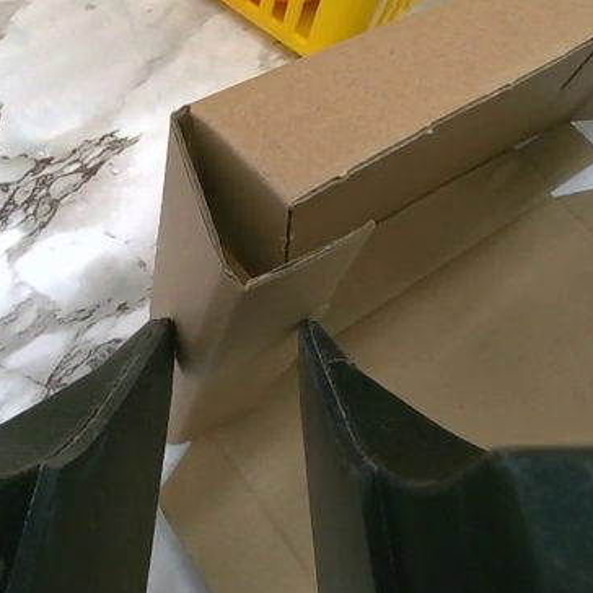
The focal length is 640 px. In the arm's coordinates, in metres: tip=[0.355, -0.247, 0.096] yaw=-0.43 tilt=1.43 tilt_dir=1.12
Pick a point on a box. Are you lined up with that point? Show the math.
Box: pixel (360, 189)
Spot straight below the gripper: (234, 335)
Offset right in the image ≈ 0.017 m
Offset up in the image ≈ 0.007 m
Image right, in the arm's axes = (cos(yaw), sin(yaw)) = (cos(-0.43), sin(-0.43)) = (0.909, -0.417)
Image up, in the arm's axes = (-sin(yaw), cos(yaw)) = (0.417, 0.909)
Move = offset right × image right + offset up × image up = 0.017 × (0.909, -0.417) + 0.007 × (0.417, 0.909) = (0.018, -0.001) m
Target = tip + move = (0.355, -0.247) + (0.018, -0.001) = (0.373, -0.248) m
Distance to move = √(0.018² + (-0.001)²) = 0.018 m
Lined up (within 0.02 m)? 0.018 < 0.02, so yes
